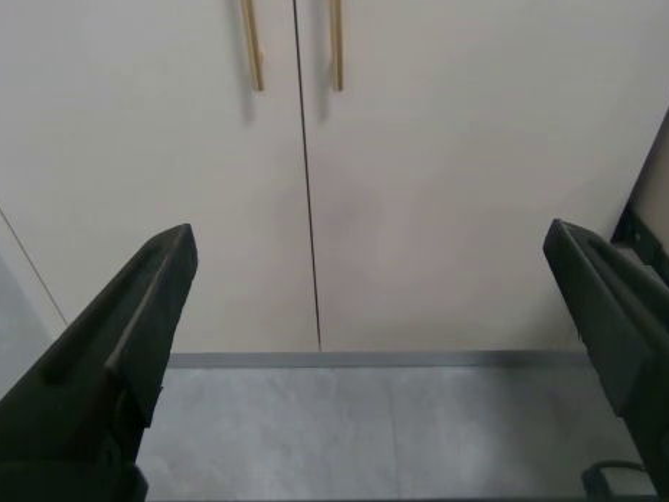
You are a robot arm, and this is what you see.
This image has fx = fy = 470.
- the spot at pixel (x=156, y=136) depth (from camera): 55.1 centimetres
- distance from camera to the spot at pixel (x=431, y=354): 86.2 centimetres
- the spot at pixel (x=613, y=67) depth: 49.5 centimetres
